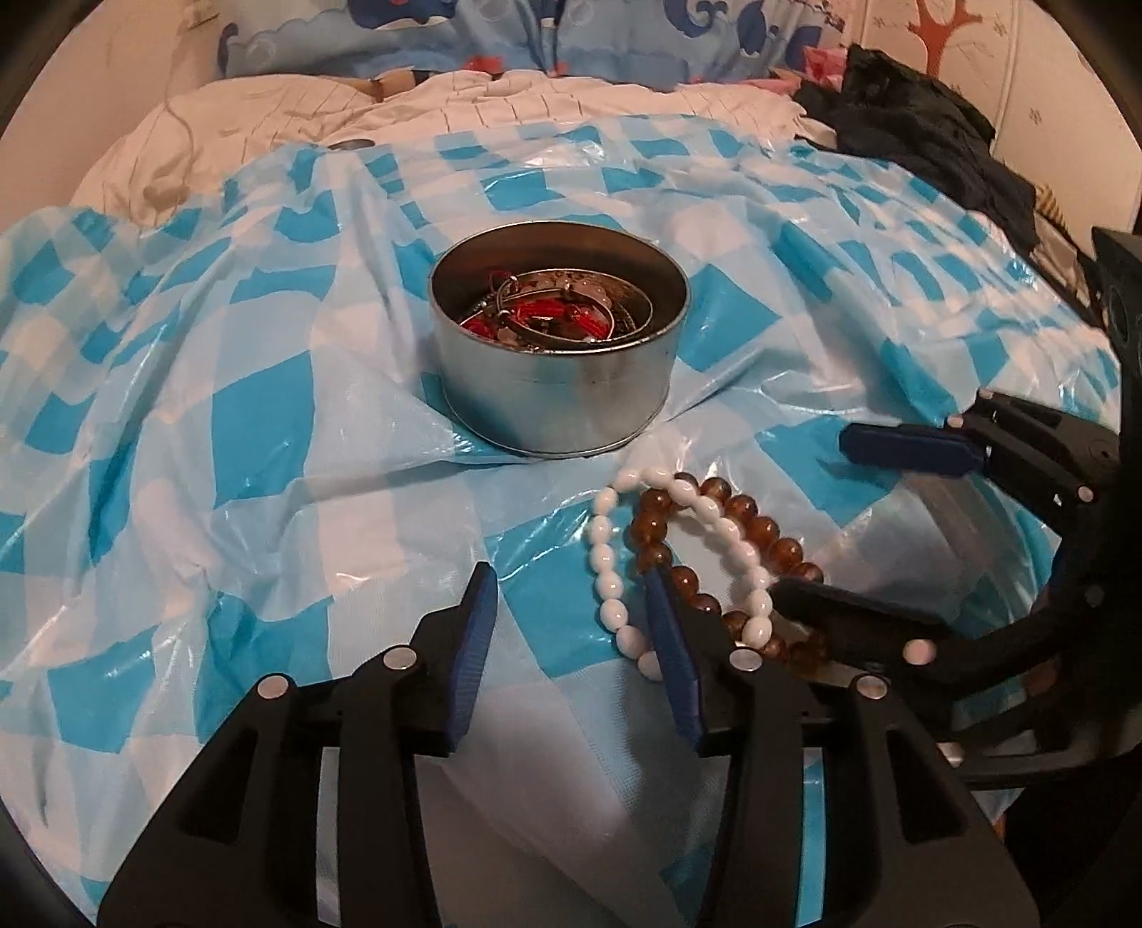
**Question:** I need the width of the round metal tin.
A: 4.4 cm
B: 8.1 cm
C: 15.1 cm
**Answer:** B

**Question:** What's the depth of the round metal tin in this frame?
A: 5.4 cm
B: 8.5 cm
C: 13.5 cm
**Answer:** C

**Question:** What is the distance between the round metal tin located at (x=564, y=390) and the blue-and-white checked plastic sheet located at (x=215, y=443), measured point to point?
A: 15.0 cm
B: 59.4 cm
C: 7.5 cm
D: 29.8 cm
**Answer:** A

